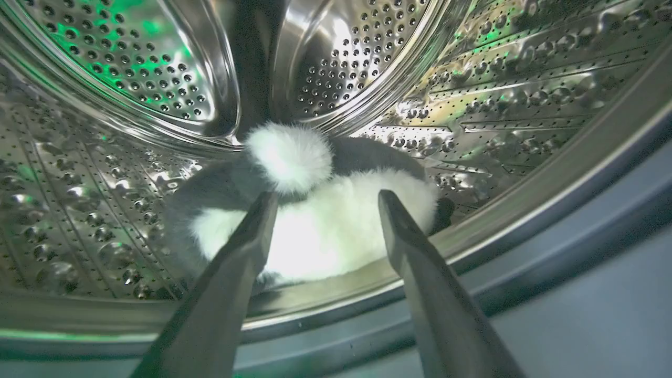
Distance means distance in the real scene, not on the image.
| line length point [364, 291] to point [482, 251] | 0.071 m |
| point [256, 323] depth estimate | 0.141 m |
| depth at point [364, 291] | 0.153 m |
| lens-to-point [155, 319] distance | 0.126 m |
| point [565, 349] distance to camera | 0.101 m |
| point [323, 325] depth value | 0.144 m |
